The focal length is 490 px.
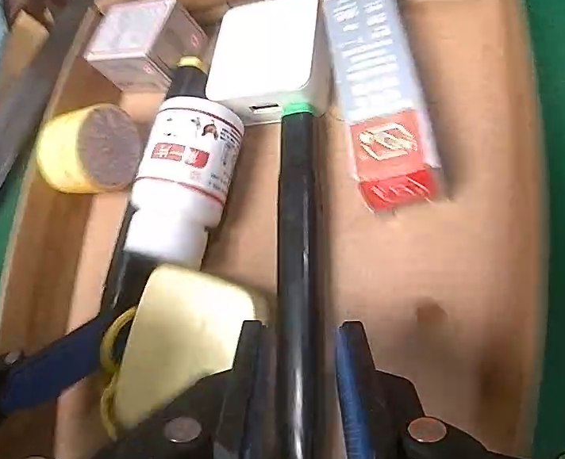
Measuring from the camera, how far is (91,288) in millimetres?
220

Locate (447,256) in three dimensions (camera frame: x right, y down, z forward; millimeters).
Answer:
(55, 9, 159)

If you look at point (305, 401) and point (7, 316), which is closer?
point (305, 401)

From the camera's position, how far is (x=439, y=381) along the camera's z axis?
0.487 ft

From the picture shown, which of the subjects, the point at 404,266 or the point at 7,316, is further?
the point at 7,316

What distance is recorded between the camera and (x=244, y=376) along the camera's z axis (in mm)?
95

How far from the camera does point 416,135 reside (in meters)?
0.145

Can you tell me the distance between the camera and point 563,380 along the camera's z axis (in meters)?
0.135

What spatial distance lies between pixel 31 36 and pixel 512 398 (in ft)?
5.046

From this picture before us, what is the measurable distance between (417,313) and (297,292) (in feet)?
0.133

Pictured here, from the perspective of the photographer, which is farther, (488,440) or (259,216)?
(259,216)

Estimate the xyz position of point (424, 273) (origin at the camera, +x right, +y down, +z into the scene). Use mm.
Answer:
(48, 15, 160)

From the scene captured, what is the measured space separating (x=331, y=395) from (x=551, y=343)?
0.077 meters

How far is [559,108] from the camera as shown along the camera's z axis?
0.518 ft

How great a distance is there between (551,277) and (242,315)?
10.5 centimetres

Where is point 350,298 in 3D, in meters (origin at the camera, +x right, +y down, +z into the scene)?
(0.023, 0.024, 0.168)

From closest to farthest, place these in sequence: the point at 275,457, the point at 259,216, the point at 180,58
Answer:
1. the point at 275,457
2. the point at 259,216
3. the point at 180,58

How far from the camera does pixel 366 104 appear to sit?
155mm

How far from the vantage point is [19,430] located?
19.1 cm

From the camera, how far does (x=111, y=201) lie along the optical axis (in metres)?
0.228

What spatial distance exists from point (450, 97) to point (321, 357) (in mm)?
106

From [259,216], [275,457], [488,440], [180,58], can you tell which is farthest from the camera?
[180,58]

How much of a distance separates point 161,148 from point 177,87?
0.155 feet
